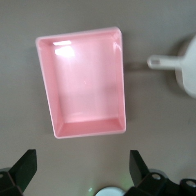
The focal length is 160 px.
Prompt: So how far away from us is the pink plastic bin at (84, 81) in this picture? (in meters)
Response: Approx. 0.578 m

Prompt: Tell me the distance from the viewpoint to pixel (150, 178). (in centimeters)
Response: Approx. 10.5 cm

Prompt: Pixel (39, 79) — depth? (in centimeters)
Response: Approx. 57.2 cm

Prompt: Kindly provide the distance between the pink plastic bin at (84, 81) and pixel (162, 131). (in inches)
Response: Approx. 14.7 in

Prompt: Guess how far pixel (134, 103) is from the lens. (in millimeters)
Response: Approx. 611 mm

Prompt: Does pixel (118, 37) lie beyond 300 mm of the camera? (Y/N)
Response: Y

